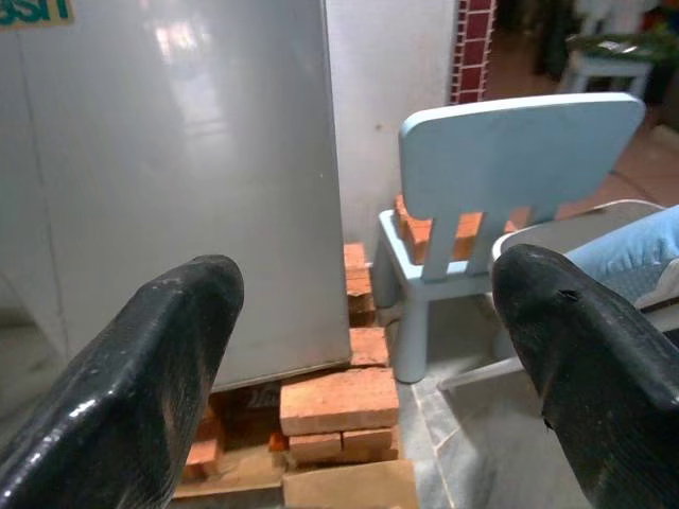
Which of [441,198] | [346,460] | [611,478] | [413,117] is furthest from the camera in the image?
[346,460]

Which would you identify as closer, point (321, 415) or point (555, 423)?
point (555, 423)

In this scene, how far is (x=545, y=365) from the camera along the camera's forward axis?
0.080m

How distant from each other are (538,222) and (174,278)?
2.707ft

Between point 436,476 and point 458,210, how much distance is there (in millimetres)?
531

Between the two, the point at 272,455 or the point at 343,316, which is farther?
the point at 272,455

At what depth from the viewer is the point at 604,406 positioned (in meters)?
0.065

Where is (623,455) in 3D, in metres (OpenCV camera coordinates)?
(0.041, 0.029, 0.062)

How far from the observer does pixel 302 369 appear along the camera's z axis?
0.833 meters

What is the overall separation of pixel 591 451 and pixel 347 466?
2.827 feet

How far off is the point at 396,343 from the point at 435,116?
1.897ft

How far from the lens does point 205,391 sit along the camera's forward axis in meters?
0.087

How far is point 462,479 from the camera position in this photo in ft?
2.774

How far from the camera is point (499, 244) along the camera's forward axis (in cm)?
78.6

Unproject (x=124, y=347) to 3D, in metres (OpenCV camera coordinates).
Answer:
(-0.031, 0.014, 0.063)

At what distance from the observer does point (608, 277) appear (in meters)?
0.487

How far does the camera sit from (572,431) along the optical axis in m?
0.073

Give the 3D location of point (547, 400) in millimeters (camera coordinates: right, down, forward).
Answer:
(39, 27, 79)

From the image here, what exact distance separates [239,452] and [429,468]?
391 mm

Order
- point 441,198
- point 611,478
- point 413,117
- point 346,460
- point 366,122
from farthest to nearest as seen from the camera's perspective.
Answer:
1. point 366,122
2. point 346,460
3. point 441,198
4. point 413,117
5. point 611,478

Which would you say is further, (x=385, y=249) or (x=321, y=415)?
(x=385, y=249)

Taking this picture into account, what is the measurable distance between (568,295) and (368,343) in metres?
0.820

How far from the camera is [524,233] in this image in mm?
782
